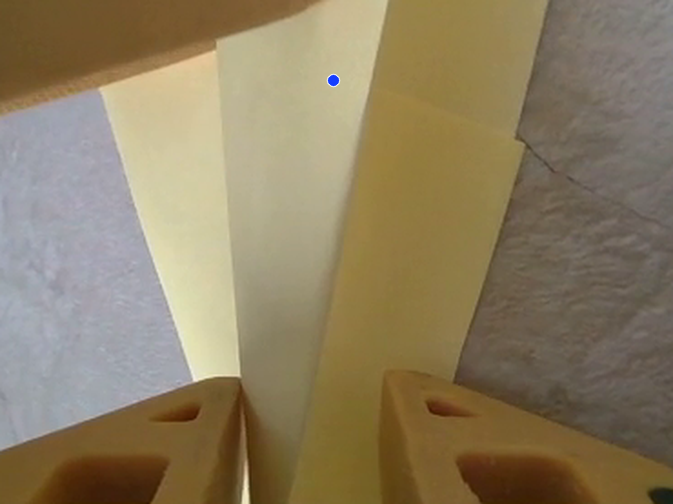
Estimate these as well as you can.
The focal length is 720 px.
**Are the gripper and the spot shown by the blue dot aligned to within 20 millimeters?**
no

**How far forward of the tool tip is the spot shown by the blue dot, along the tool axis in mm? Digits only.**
13

